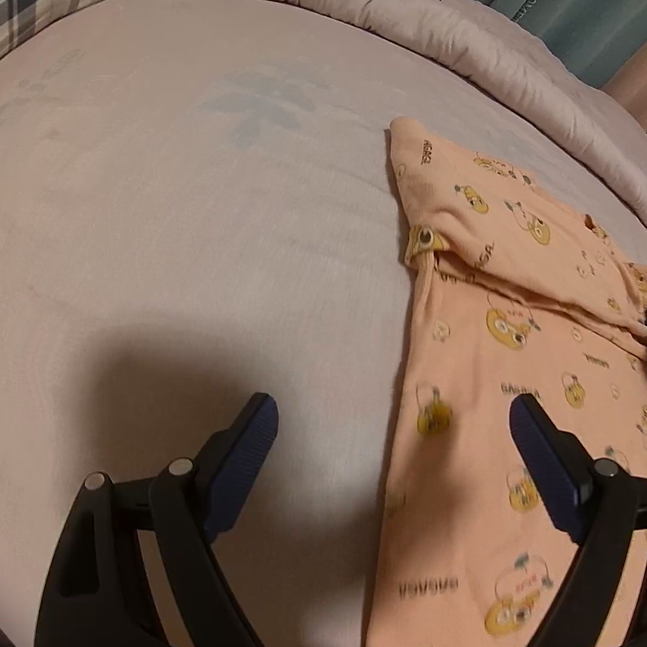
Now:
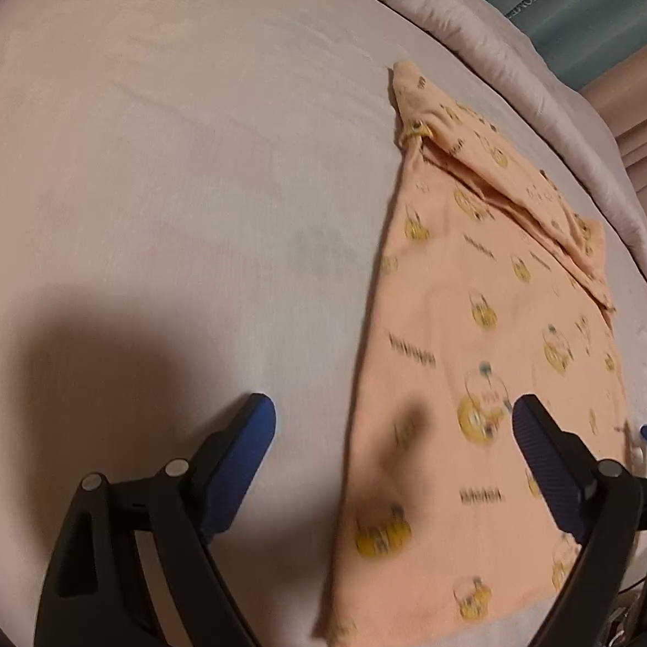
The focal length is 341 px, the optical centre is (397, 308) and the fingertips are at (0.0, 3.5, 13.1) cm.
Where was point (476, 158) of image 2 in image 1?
[511, 264]
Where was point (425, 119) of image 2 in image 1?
[436, 223]
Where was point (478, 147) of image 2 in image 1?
[511, 237]
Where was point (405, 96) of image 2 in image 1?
[407, 182]
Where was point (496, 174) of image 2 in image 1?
[539, 275]
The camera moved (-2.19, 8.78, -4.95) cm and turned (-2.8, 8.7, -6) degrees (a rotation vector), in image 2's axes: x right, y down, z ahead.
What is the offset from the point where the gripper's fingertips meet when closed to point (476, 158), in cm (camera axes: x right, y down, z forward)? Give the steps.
In image 1: (511, 264)
Lens distortion: too large to triangulate
Depth ≈ 24.5 cm
Right of the camera ≈ 6.2 cm
Down from the camera ≈ -11.8 cm
Offset = (right, down, depth) - fingertips = (6.2, -11.8, 24.5) - (0.0, 3.5, 13.1) = (6.2, -15.3, 11.4) cm
If I closed now, would that point be between the fingertips? no
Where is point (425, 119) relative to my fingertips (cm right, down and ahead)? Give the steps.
In image 1: (436, 223)
Lens distortion: too large to triangulate
Depth ≈ 22.5 cm
Right of the camera ≈ 2.0 cm
Down from the camera ≈ -14.1 cm
Offset = (right, down, depth) - fingertips = (2.0, -14.1, 22.5) - (0.0, 3.5, 13.1) = (2.0, -17.6, 9.4) cm
If I closed now, would that point be between the fingertips? no
